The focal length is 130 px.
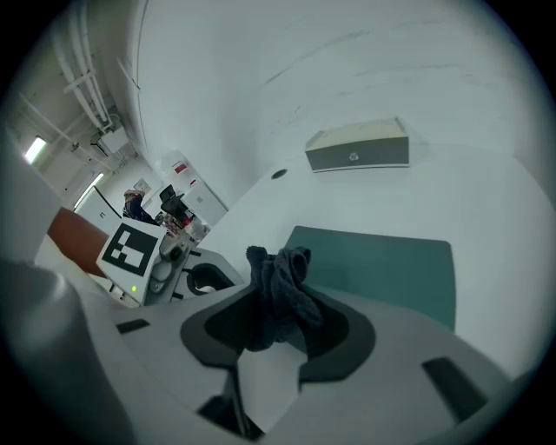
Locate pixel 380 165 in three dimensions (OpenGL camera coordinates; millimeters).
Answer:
(212, 117, -223)

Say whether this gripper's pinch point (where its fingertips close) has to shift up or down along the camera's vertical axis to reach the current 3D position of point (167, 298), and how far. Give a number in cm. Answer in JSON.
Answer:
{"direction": "down", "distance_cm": 3.7}

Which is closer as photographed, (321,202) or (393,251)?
(393,251)

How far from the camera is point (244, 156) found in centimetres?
62.5

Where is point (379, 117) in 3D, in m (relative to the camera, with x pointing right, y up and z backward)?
(0.255, 0.264, -0.232)

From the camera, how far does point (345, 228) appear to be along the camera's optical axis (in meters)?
0.180

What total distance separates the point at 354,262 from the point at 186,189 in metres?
1.411

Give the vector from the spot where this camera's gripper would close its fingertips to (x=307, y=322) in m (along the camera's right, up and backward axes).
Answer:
(0.026, -0.014, 0.032)

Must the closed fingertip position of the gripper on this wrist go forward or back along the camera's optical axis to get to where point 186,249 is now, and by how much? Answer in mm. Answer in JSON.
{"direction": "forward", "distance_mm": 54}

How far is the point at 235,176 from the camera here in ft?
2.624

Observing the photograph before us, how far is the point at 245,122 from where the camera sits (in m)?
0.463

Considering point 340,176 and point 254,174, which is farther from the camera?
point 254,174

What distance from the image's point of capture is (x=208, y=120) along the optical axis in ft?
1.763

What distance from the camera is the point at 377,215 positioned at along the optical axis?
0.165m

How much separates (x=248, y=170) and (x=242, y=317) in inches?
28.43

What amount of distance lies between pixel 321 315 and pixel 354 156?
11.73 inches

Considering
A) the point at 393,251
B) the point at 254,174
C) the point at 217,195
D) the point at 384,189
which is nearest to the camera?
the point at 393,251

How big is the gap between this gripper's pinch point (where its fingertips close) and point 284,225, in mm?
153

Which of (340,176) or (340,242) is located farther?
(340,176)

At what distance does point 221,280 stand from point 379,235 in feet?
0.701

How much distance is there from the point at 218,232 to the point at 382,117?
0.551 metres

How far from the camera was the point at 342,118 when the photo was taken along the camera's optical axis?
0.290 m

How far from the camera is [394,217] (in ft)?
0.480

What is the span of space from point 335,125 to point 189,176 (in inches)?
50.17

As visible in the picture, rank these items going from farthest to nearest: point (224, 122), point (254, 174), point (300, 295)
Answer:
1. point (254, 174)
2. point (224, 122)
3. point (300, 295)

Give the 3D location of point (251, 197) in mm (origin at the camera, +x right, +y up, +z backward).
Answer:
(-90, 79, -427)

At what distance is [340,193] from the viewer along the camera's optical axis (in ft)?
0.774
